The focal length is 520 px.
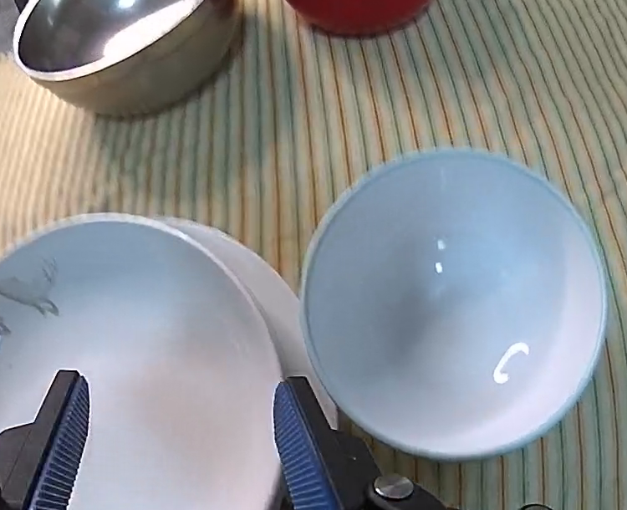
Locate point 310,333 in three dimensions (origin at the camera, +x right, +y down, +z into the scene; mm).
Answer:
(-1, 26, 173)

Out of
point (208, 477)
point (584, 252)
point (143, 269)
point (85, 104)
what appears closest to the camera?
point (584, 252)

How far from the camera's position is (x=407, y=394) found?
0.191 m

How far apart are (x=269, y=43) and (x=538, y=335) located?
231 millimetres

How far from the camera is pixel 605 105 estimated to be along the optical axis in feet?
0.810

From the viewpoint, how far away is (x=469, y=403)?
190mm

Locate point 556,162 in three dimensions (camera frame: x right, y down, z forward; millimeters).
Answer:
(126, -45, 241)

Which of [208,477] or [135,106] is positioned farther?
[135,106]

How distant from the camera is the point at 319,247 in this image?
7.25 inches

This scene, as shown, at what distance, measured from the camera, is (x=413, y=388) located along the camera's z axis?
19.9 cm

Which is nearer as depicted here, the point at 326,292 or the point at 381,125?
the point at 326,292

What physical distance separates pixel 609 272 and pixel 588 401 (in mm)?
59

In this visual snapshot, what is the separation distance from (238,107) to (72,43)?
0.123 metres

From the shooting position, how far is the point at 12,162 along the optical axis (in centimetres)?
31.3

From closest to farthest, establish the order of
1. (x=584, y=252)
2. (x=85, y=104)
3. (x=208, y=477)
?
1. (x=584, y=252)
2. (x=208, y=477)
3. (x=85, y=104)

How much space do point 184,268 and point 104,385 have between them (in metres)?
0.075

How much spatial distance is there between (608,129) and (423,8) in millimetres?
131

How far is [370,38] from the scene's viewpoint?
0.291 m

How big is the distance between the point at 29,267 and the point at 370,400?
0.551 ft

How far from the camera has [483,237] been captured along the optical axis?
201mm

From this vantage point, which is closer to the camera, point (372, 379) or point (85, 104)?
point (372, 379)

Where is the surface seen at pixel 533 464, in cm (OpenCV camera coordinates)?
(9.8, 8.5, 19.3)

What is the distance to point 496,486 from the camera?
0.192m
